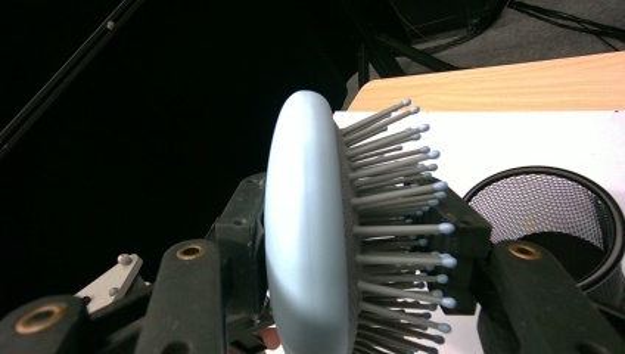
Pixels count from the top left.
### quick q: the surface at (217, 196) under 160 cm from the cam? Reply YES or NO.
YES

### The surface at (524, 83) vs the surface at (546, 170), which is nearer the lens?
The surface at (546, 170)

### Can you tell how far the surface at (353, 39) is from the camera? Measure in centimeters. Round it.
146 cm

